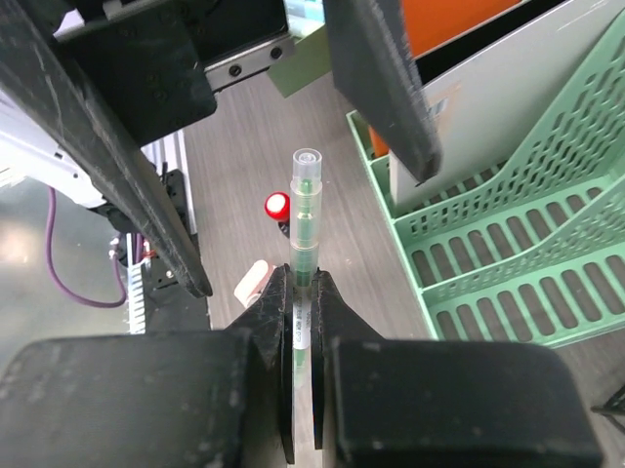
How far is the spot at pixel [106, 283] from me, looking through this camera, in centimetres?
The spot at pixel [106, 283] sits about 61 cm away.
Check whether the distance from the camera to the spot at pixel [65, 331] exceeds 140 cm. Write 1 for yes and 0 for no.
0
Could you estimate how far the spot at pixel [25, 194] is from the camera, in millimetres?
Its depth is about 745 mm.
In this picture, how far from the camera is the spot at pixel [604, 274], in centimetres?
Depth: 40 cm.
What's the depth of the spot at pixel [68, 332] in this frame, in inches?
Estimated at 23 in.
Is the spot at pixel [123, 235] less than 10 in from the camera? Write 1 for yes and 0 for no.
0
